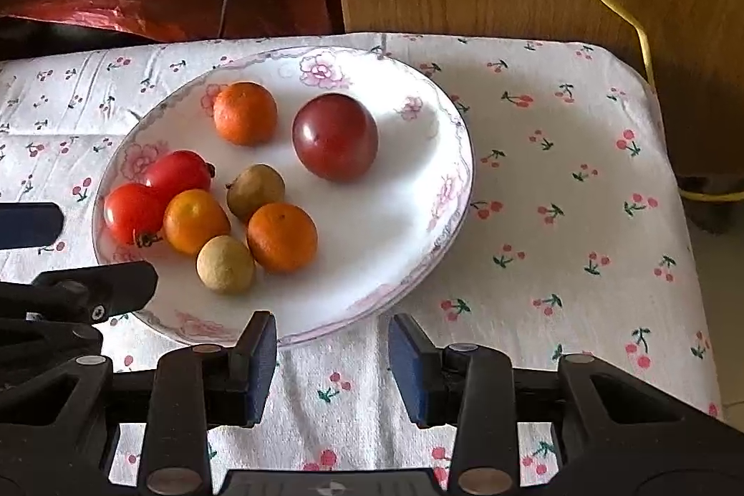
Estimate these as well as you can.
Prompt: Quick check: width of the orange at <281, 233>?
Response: Something like 3.0 centimetres.

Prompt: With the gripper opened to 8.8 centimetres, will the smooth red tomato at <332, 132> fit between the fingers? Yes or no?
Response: Yes.

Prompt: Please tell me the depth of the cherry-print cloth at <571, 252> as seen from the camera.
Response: 22.4 centimetres or so.

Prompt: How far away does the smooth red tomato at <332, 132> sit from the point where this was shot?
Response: Close to 24.5 centimetres.

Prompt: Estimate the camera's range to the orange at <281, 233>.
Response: 22.5 centimetres from the camera.

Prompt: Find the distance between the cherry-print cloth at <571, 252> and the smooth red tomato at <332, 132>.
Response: roughly 12.4 centimetres

